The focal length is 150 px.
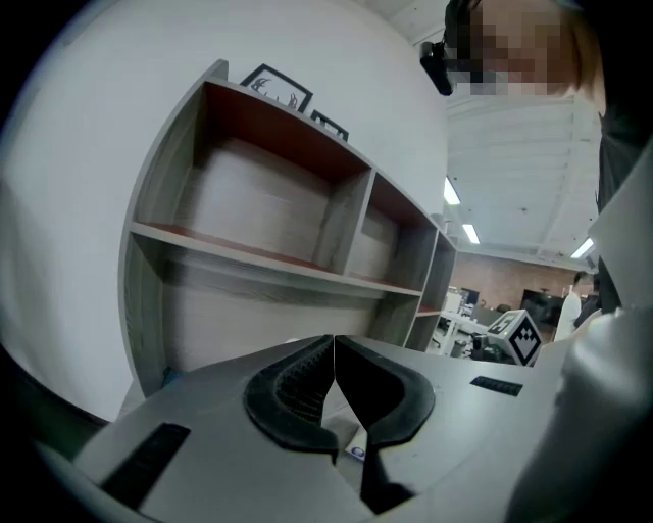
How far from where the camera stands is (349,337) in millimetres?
106

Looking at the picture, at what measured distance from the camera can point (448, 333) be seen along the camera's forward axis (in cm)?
199.7

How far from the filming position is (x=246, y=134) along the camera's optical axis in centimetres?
21.9

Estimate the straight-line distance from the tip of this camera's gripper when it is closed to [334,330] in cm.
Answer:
35.7

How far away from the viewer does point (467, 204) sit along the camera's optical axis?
246.0 cm

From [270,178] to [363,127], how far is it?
339 millimetres

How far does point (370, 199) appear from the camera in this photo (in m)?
0.384

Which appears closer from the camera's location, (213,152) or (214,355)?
(213,152)

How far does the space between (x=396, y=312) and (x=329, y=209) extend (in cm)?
38.1

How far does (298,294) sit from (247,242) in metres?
0.163

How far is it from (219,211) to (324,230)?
8.64 inches

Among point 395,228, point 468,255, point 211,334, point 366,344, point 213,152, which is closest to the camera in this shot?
point 366,344

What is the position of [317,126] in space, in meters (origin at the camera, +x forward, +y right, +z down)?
(0.186, -0.019, -0.201)

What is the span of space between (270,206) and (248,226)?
6.0 cm

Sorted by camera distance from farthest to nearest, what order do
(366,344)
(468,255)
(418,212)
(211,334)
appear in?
(468,255) → (418,212) → (211,334) → (366,344)

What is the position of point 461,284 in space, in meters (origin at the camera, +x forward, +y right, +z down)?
(4.179, 4.345, 0.773)

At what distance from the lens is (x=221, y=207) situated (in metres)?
0.248

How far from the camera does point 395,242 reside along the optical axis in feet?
1.692

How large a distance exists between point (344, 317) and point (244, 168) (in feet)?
1.483

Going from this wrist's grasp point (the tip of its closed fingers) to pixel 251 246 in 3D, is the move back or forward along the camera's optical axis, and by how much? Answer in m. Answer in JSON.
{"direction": "forward", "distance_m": 0.177}

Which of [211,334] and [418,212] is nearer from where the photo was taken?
[211,334]

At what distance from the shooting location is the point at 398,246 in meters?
0.521

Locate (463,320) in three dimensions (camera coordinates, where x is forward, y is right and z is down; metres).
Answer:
(1.778, 1.970, 0.874)

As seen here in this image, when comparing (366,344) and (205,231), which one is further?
(205,231)

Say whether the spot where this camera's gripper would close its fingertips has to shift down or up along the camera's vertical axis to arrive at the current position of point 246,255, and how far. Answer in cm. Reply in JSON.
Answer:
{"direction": "up", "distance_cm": 6.0}

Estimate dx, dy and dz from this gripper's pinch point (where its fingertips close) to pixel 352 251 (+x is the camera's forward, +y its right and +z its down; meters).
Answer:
(0.147, 0.029, -0.069)

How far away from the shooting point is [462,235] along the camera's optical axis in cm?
392.8
